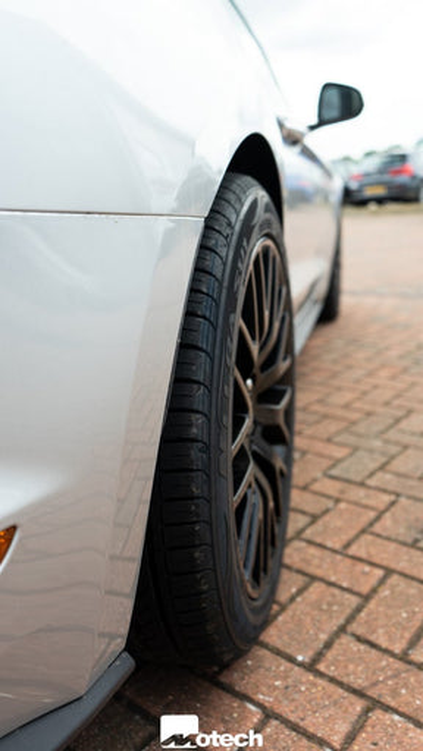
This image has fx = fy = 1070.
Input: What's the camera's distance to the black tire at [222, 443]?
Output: 4.7 feet.
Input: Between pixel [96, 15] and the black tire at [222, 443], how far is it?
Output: 1.9 feet.
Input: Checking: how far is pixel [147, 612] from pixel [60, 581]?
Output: 0.9 feet.
